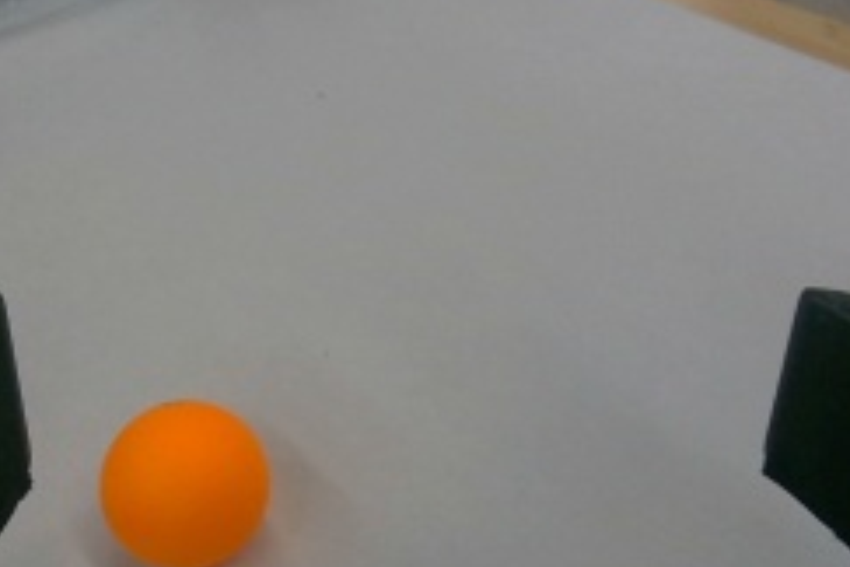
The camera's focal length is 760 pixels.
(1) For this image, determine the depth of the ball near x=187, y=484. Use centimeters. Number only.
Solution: 16.9
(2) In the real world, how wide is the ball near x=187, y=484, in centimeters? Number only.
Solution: 3.9
